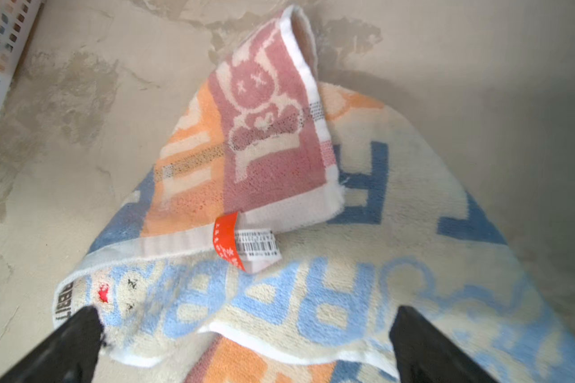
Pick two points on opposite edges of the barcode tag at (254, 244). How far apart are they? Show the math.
Actual span ≈ 2.0 cm
Endpoints: (236, 245), (275, 244)
Apparent span = √((275 - 236)² + (245 - 244)²) = 39 px
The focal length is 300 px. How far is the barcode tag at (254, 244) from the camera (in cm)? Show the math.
Distance from the camera = focal length × actual span / apparent span = 300 × 2.0 / 39 = 15.4 cm
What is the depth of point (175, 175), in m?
0.21
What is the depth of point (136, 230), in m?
0.19
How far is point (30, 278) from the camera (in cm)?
25.3
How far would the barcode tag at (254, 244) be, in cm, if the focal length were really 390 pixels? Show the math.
Distance from the camera = focal length × actual span / apparent span = 390 × 2.0 / 39 = 20.0 cm
